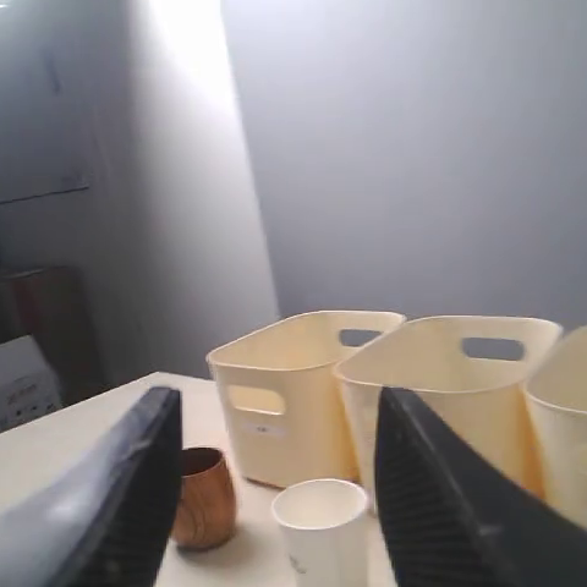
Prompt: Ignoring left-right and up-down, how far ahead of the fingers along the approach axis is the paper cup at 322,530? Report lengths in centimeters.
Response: Approx. 23.6 cm

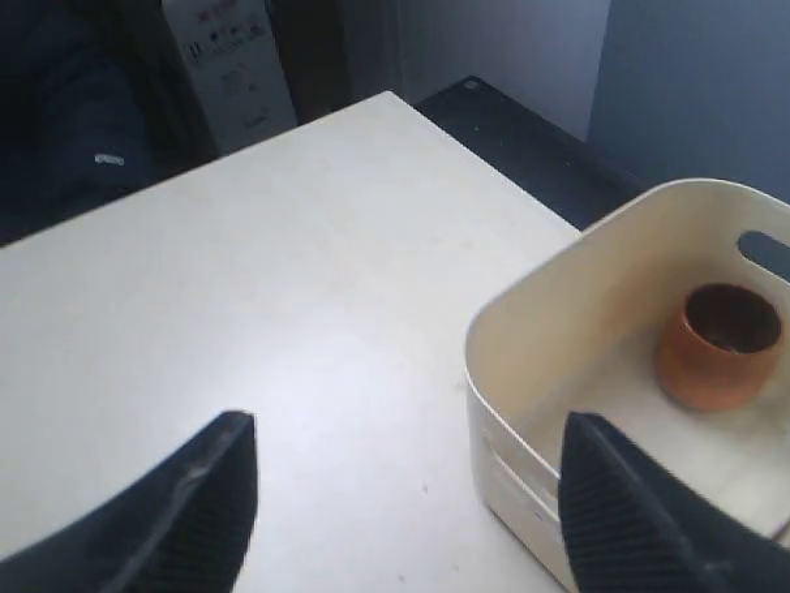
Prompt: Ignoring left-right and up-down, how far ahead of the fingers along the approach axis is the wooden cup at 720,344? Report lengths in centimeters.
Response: Approx. 29.8 cm

